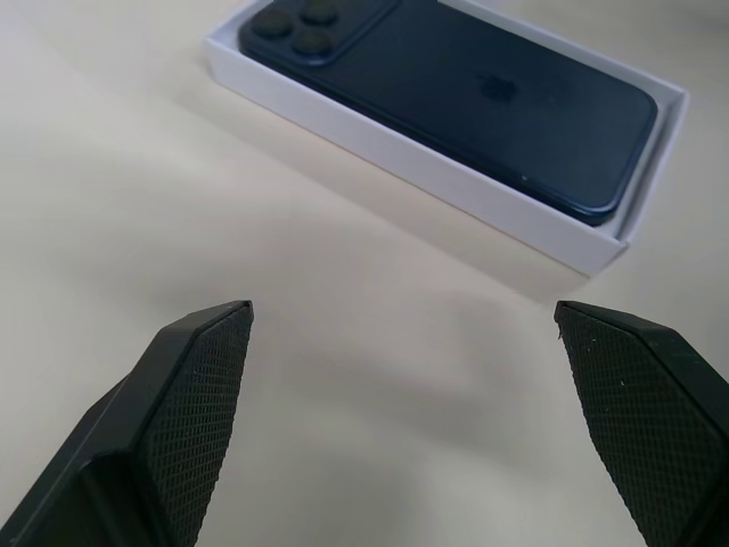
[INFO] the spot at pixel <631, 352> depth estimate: 3.0 inches.
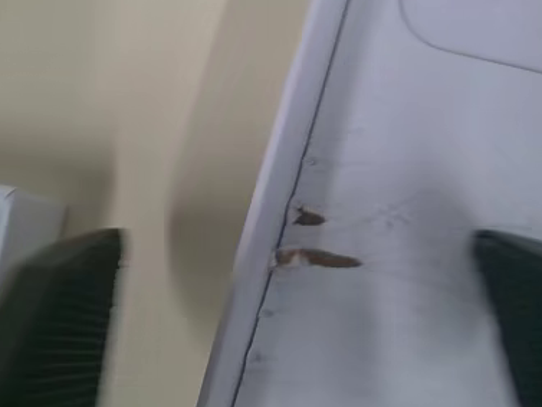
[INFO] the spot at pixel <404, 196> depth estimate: 4.0 inches.
